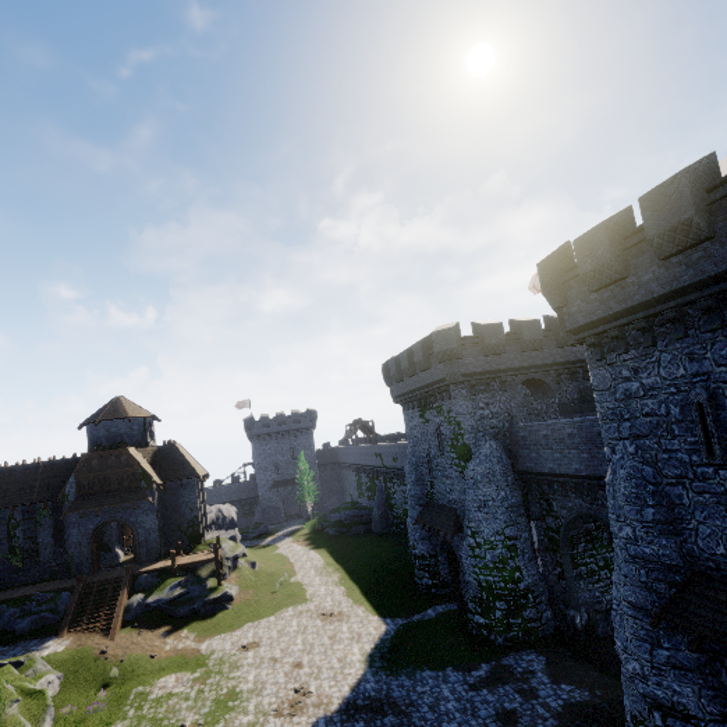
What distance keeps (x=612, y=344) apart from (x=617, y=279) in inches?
94.0

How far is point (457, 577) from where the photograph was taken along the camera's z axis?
97.2 feet

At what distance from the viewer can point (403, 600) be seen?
29870 millimetres

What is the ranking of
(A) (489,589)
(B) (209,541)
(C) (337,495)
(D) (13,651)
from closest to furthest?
1. (A) (489,589)
2. (D) (13,651)
3. (B) (209,541)
4. (C) (337,495)

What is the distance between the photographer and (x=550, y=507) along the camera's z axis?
2362 centimetres

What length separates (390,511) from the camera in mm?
50730

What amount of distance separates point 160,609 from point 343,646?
13932mm

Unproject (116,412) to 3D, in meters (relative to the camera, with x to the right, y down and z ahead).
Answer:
(-21.46, 4.43, 38.47)

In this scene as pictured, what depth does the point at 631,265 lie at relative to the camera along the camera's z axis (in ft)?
44.0

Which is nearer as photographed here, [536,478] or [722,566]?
[722,566]

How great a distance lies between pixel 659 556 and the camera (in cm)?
1330

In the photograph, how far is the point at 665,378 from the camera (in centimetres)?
1315

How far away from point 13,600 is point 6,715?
13.4 meters

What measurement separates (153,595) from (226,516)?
16635mm

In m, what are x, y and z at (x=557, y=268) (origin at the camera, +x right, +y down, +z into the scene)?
(7.00, -3.37, 16.28)

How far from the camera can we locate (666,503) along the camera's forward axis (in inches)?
527

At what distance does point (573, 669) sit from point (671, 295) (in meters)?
17.3

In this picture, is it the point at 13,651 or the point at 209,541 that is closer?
the point at 13,651

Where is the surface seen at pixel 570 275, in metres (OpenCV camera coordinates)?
(7.22, -3.02, 15.77)

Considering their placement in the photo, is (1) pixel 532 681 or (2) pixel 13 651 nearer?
(1) pixel 532 681

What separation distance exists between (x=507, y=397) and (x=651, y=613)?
46.7ft

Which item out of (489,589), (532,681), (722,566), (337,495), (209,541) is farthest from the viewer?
(337,495)

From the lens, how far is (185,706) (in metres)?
20.0
